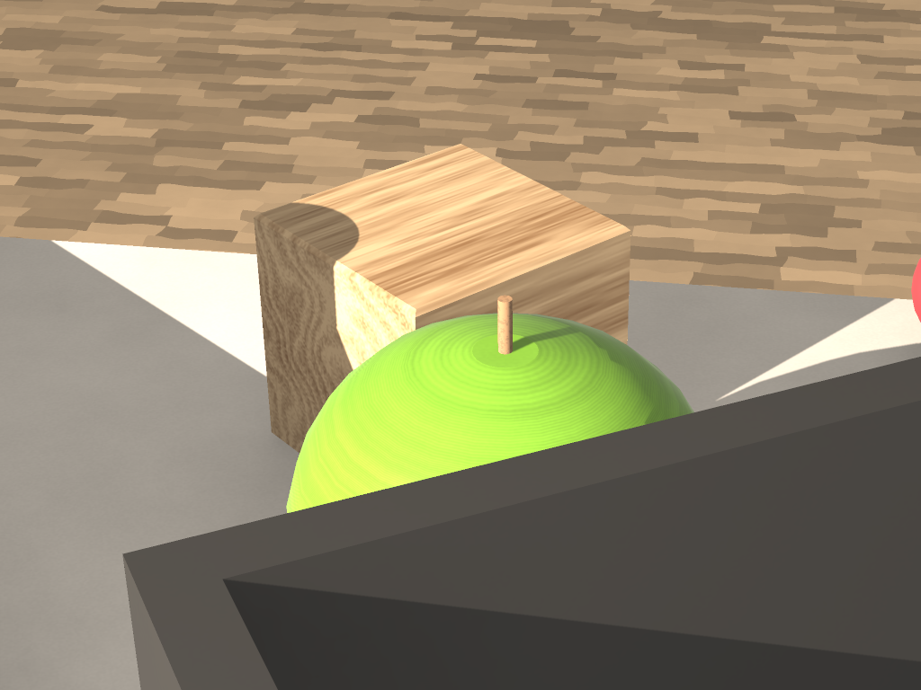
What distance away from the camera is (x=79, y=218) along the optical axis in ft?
7.126

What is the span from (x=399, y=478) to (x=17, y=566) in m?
0.121

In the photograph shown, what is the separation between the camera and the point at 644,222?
2.137m

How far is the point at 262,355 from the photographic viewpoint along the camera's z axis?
1.544 ft

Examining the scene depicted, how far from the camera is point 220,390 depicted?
1.498ft

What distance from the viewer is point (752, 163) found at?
226.7 centimetres

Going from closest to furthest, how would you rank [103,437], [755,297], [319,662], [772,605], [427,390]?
[319,662], [772,605], [427,390], [103,437], [755,297]

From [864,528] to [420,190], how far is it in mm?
204

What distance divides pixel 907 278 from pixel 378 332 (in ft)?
5.586

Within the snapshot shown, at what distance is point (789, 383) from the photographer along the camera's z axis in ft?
1.492

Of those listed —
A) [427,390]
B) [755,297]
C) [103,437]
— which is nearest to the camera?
[427,390]

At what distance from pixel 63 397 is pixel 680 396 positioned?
0.179m

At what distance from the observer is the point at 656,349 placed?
18.49 inches

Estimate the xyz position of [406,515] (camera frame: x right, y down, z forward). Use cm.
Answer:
(-0.6, 1.8, 20.5)

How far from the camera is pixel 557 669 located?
22.1 cm

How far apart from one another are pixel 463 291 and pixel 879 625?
15.5 cm

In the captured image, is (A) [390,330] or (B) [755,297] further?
(B) [755,297]

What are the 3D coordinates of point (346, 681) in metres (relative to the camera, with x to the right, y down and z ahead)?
(-0.013, 0.037, 0.209)

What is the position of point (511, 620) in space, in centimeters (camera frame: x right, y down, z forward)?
(0.6, 3.1, 21.4)

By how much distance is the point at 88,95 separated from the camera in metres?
2.483
